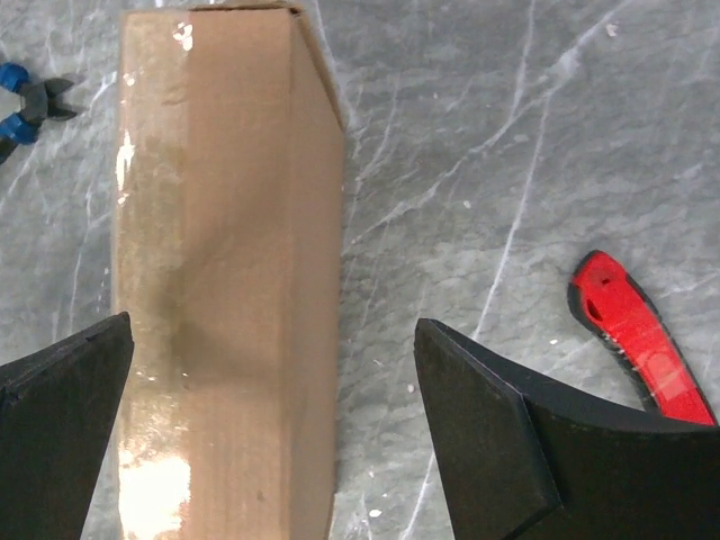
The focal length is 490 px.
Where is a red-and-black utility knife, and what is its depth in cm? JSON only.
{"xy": [610, 304], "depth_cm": 29.5}
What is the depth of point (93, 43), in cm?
35.6
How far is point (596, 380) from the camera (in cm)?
32.1
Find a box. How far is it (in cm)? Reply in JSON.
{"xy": [228, 182], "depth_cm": 16.0}
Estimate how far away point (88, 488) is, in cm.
12.0
